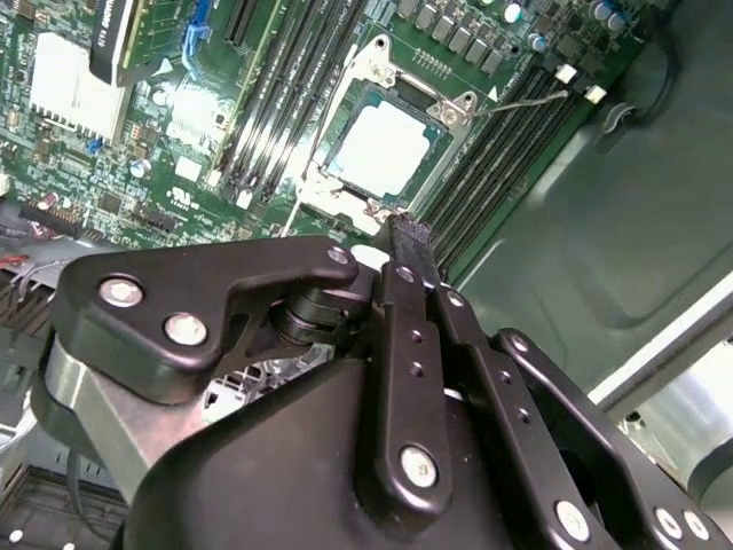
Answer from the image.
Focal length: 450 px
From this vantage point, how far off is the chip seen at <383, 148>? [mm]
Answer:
About 253 mm.
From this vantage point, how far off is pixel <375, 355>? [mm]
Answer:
About 89 mm.
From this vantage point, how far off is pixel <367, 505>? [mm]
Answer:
About 61 mm.
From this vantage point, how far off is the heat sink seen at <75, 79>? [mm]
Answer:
About 233 mm.
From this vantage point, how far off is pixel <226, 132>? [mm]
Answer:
About 251 mm.
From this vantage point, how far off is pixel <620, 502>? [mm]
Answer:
About 85 mm.
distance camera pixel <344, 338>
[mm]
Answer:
About 115 mm.
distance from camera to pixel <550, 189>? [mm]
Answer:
About 266 mm.
